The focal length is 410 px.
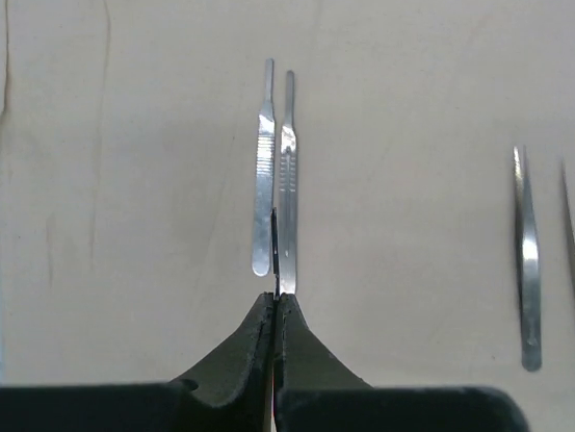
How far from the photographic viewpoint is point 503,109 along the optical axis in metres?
0.215

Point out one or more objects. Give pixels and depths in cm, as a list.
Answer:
- tweezers (526, 258): 22.3 cm

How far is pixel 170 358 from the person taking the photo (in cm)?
26.7

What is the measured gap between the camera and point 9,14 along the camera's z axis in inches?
9.96

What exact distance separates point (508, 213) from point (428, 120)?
6.9 cm

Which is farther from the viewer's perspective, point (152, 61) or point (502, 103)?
point (152, 61)

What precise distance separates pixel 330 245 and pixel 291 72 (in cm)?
10.0

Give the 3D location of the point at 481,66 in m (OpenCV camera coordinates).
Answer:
(0.104, -0.080, 0.214)

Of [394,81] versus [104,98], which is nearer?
[394,81]

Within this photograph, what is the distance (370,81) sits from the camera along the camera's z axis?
224mm

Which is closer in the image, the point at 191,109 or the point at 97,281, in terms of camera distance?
the point at 191,109

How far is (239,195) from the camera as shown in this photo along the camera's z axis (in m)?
0.244

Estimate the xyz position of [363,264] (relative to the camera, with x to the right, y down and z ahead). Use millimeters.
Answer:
(45, 29, 238)

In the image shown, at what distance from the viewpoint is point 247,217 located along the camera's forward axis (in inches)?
9.66

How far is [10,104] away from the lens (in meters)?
0.261

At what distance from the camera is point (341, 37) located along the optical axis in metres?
0.224

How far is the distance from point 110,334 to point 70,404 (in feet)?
0.876

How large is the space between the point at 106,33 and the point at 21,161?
0.099 meters
